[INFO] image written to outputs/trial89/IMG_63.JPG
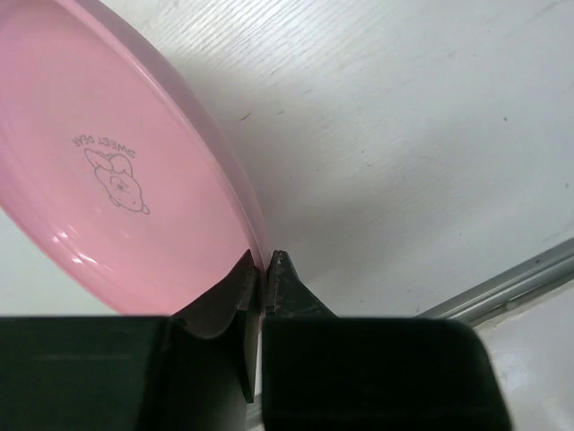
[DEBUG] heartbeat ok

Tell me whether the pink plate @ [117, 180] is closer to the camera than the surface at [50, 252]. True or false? True.
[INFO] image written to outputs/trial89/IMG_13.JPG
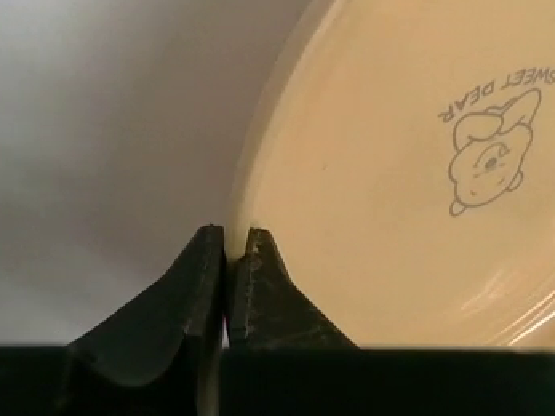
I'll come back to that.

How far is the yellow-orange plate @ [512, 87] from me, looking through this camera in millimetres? The depth of the yellow-orange plate @ [512, 87] is 176 mm.
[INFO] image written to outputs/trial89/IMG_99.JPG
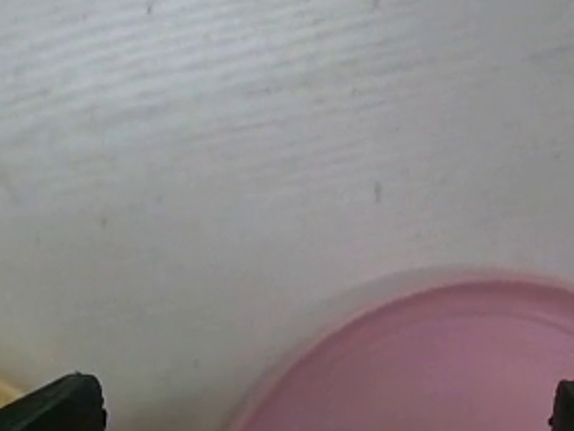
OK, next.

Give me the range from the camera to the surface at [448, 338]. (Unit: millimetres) From where the picture was taken, the surface at [448, 338] is about 275 mm away.
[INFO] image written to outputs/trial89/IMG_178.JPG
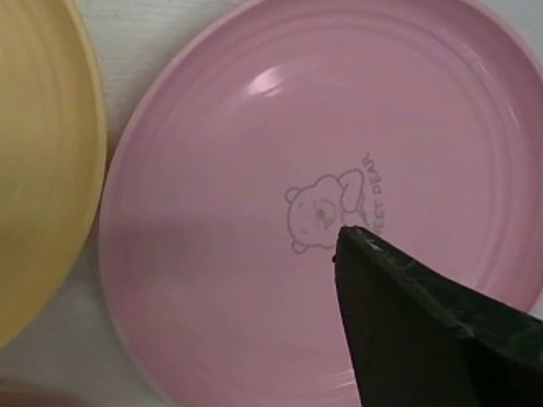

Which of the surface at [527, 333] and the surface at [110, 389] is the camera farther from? Comparing the surface at [527, 333] with the surface at [110, 389], the object at greater depth is the surface at [110, 389].
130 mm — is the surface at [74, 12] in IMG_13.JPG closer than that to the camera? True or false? False.
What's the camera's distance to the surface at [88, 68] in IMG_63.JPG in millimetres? The surface at [88, 68] in IMG_63.JPG lies at roughly 128 mm from the camera.
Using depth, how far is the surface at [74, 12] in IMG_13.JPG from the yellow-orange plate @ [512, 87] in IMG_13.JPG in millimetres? In the real scene, the surface at [74, 12] in IMG_13.JPG and the yellow-orange plate @ [512, 87] in IMG_13.JPG are separated by 129 mm, point to point.
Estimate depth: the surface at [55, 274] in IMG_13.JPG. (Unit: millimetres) The z-distance from the camera to the surface at [55, 274] in IMG_13.JPG is 208 mm.
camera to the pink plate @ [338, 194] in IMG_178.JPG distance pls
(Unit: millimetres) The pink plate @ [338, 194] in IMG_178.JPG has a depth from the camera of 281 mm.
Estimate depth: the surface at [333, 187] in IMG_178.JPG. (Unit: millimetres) From where the picture was taken, the surface at [333, 187] in IMG_178.JPG is about 279 mm away.
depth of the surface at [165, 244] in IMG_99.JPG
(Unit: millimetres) The surface at [165, 244] in IMG_99.JPG is at a depth of 265 mm.
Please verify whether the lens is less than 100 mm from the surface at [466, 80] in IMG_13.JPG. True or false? False.
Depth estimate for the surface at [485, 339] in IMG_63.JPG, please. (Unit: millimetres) The distance between the lens and the surface at [485, 339] in IMG_63.JPG is 286 mm.
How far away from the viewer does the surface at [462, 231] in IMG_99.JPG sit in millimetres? From where the picture was taken, the surface at [462, 231] in IMG_99.JPG is about 279 mm away.
